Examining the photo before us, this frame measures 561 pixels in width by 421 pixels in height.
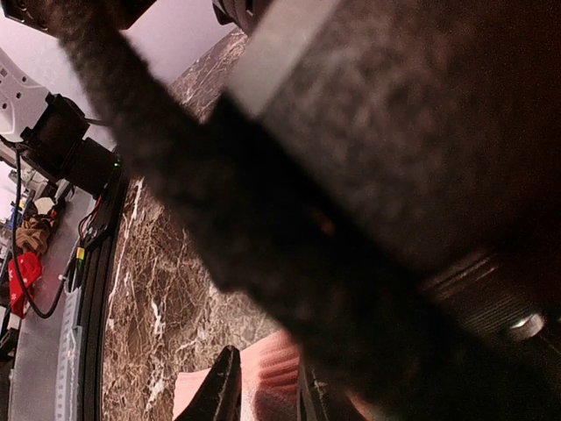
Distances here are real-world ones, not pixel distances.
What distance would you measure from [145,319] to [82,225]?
8.67 inches

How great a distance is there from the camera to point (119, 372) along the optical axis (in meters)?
0.176

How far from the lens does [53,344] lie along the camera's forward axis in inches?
11.54

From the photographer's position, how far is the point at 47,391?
27.6 centimetres

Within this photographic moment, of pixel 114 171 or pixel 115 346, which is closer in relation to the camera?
pixel 115 346

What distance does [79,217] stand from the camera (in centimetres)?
35.3

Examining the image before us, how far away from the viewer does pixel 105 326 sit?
0.207m

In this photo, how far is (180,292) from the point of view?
0.515ft

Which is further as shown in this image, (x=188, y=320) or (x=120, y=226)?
(x=120, y=226)

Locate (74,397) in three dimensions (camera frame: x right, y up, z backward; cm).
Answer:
(-19.5, -18.4, -21.2)

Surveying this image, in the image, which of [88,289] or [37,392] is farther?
[37,392]

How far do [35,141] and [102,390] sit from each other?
25.9 centimetres

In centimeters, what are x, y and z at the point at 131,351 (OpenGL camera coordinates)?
(-9.4, -9.4, -17.2)

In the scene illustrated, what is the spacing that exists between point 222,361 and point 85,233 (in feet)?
1.051

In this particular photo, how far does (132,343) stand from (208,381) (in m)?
0.162

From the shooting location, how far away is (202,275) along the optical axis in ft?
0.491

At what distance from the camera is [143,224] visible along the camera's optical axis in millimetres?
213
